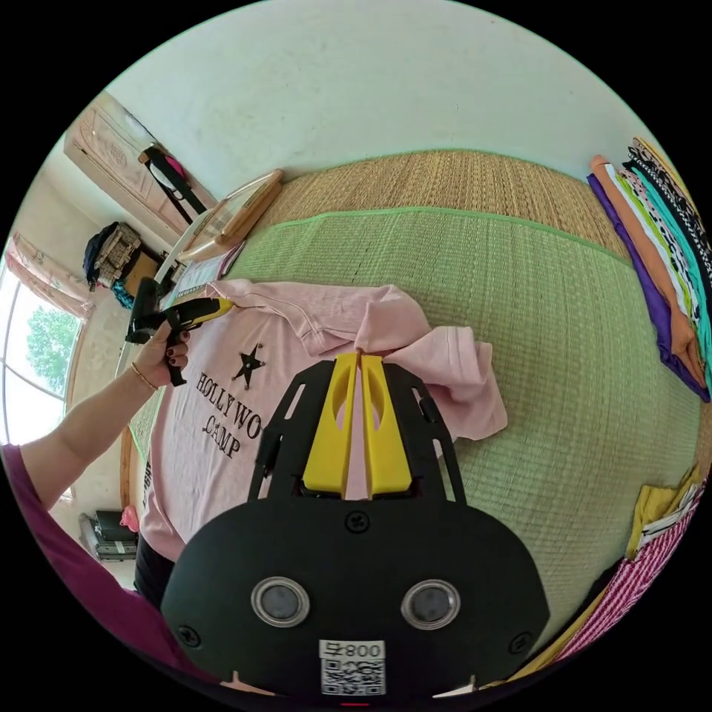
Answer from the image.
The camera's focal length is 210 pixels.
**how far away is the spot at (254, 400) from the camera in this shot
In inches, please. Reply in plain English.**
It's roughly 9.7 in from the lens.

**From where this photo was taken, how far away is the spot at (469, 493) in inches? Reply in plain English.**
5.5 in or so.

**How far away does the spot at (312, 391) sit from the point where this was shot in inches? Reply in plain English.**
Estimated at 3.6 in.

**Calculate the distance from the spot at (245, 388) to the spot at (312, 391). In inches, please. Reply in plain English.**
~8.4 in

